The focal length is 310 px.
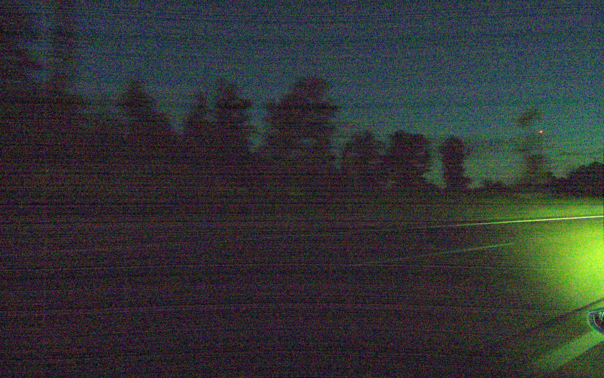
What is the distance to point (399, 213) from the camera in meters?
13.7

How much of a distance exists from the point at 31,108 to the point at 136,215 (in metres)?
43.6

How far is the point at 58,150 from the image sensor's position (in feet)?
103

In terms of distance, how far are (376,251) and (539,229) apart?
30.1ft

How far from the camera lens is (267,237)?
8923 millimetres

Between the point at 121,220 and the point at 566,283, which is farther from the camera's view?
the point at 121,220

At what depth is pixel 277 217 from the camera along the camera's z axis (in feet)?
34.9

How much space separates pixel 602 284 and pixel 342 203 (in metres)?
7.99

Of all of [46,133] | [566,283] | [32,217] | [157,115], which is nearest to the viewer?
[566,283]

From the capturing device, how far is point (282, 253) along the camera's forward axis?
6.98 meters

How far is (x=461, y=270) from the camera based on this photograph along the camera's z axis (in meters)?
5.85

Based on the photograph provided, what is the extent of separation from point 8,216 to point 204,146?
140 ft

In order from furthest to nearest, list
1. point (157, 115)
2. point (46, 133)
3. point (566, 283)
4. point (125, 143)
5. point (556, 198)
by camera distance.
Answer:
point (157, 115), point (125, 143), point (46, 133), point (556, 198), point (566, 283)

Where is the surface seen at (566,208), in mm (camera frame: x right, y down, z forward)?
(18729, 1186, 22138)

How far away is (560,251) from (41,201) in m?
13.4

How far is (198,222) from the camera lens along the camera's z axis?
930 centimetres

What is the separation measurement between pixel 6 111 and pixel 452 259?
1726 inches

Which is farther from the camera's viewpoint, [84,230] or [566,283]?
[84,230]

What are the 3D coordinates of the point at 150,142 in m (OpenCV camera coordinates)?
(-23.08, -6.97, 46.57)

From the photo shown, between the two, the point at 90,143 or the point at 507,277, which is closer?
the point at 507,277

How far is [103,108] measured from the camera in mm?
46832

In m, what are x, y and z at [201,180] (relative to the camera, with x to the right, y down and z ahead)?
(-10.10, -0.98, 30.39)

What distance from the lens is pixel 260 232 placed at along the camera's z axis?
9977 millimetres
